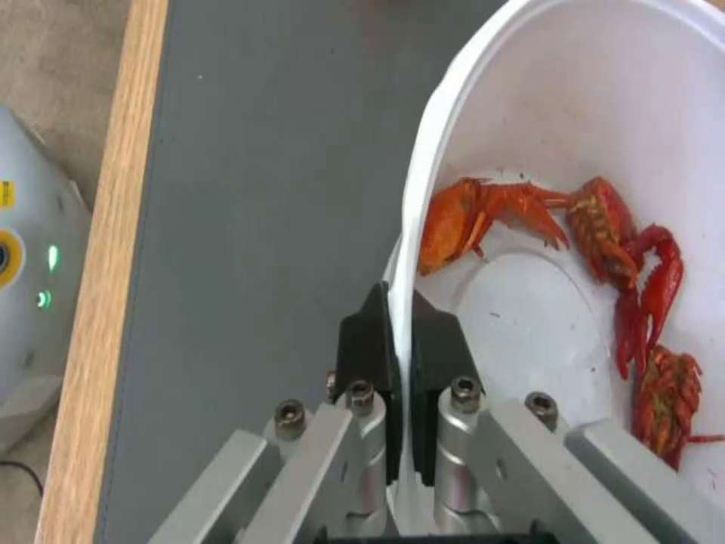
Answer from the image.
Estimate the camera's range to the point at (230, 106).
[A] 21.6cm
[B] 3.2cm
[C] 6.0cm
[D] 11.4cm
[A] 21.6cm
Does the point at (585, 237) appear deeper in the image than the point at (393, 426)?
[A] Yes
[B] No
[A] Yes
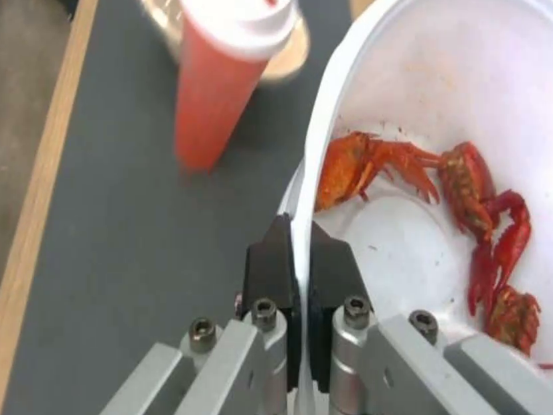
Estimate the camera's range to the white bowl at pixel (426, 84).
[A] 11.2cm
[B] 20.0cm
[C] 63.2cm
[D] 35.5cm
[B] 20.0cm
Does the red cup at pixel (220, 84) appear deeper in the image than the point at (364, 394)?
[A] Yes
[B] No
[A] Yes
